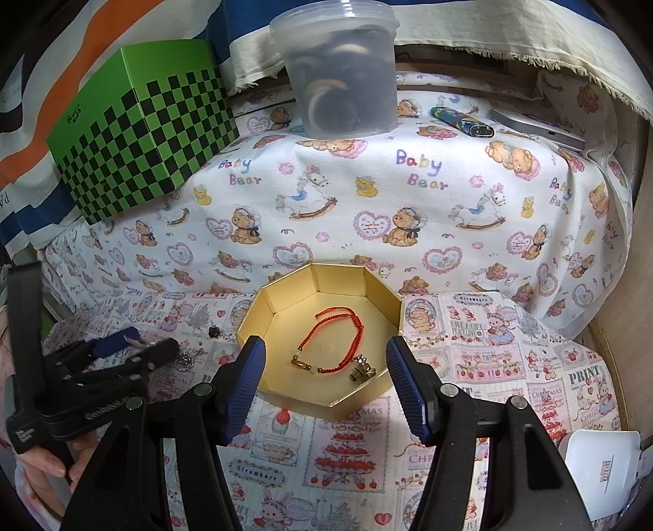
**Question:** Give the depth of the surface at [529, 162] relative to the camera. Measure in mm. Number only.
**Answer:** 120

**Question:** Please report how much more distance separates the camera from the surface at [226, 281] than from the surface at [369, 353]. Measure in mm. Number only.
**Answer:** 70

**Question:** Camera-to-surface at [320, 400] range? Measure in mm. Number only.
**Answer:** 168

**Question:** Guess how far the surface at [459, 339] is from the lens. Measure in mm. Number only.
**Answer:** 182

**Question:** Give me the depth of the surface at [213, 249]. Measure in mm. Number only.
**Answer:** 228

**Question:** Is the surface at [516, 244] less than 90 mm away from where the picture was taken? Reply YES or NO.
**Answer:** NO

